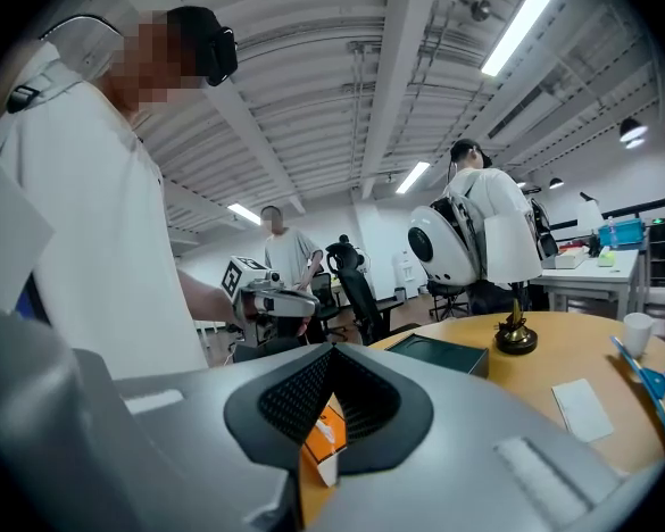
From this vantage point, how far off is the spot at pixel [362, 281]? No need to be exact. Maybe 102 centimetres.
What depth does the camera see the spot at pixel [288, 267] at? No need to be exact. It's roughly 164 centimetres from the lens.
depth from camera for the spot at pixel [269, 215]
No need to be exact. It's about 161 centimetres away.
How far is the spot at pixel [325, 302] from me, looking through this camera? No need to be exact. The spot at pixel [325, 302] sits about 270 centimetres away.
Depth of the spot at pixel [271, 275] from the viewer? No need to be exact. Its depth is about 30 centimetres.
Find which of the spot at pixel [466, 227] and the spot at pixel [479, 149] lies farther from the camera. I think the spot at pixel [479, 149].
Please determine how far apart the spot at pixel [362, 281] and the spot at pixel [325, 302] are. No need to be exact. Estimated: 178 centimetres.
